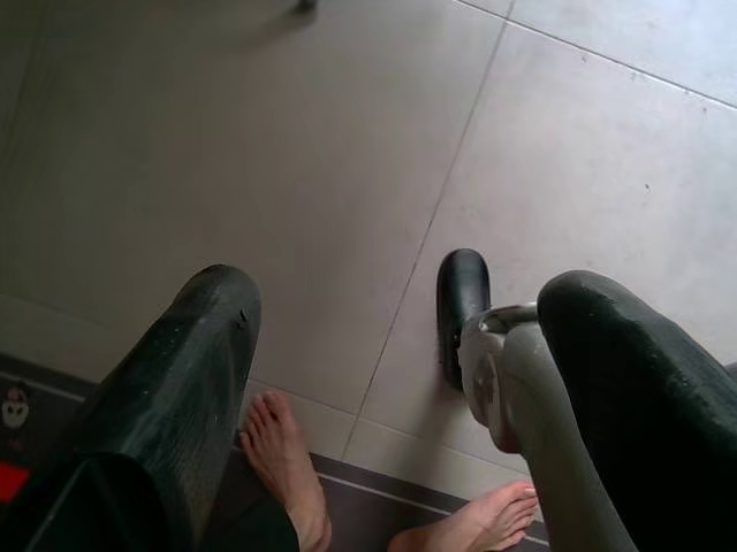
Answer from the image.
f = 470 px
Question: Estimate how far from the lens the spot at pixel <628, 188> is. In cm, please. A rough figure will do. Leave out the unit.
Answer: 64

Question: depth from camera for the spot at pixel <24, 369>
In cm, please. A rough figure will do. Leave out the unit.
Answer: 67

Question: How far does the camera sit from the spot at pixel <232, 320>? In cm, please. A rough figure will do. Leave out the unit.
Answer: 8

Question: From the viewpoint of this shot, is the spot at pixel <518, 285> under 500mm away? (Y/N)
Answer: N

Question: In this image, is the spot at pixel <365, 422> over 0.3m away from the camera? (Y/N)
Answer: Y

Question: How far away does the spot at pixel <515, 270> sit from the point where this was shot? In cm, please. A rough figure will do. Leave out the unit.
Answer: 65

